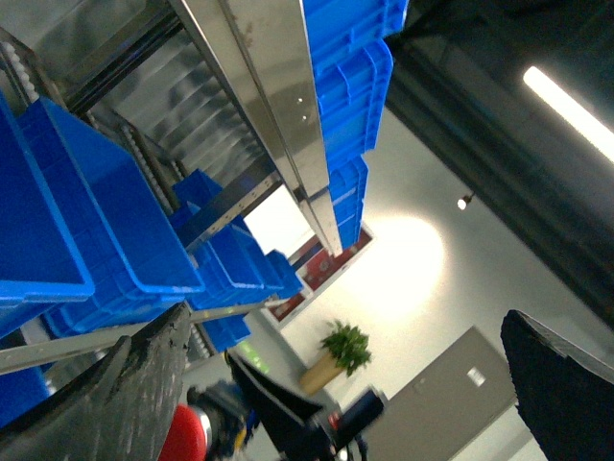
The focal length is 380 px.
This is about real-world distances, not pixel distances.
Q: Distance of pixel (x=366, y=66) relative to pixel (x=36, y=195)? Tell me briefly.
A: 55 centimetres
Q: From the camera's point of view, is pixel (x=36, y=195) or pixel (x=158, y=341) farther away? Tell me briefly.
A: Pixel (x=36, y=195) is further away.
Q: Checking: how far is pixel (x=72, y=327) from my camera right now? Tell me briefly.
A: Approximately 62 centimetres.
Q: Farther one, pixel (x=366, y=66) or pixel (x=35, y=426)? Tell me briefly.
A: I think pixel (x=366, y=66).
Q: Estimate how far from the lens pixel (x=101, y=367) is. Tell me briefly.
A: Estimated at 7 centimetres.
Q: More than 50 centimetres between the camera and pixel (x=131, y=177)?
A: Yep.
